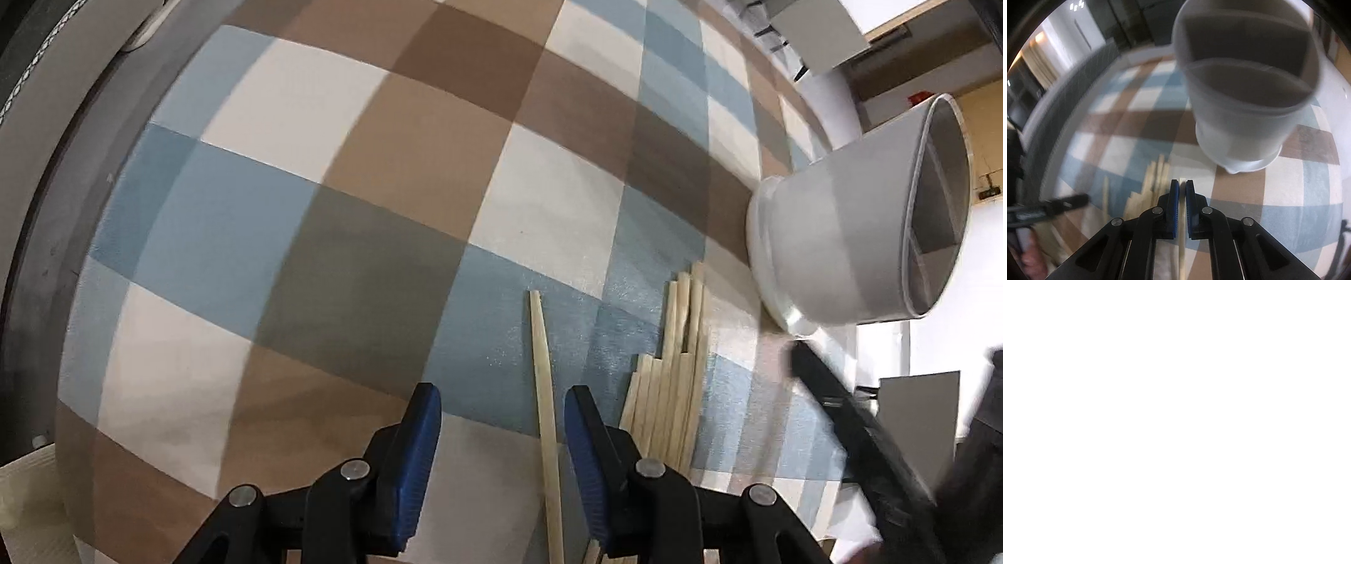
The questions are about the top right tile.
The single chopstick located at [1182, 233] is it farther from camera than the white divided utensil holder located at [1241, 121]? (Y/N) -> Y.
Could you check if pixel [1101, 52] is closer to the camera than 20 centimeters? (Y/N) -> N.
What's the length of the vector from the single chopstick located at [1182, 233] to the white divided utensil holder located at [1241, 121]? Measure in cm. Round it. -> 12 centimeters
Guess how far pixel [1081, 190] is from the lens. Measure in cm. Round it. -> Estimated at 19 centimeters.
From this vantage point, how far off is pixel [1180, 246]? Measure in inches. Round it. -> It's 5 inches away.
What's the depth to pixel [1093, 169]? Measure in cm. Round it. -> I'd say 20 centimeters.
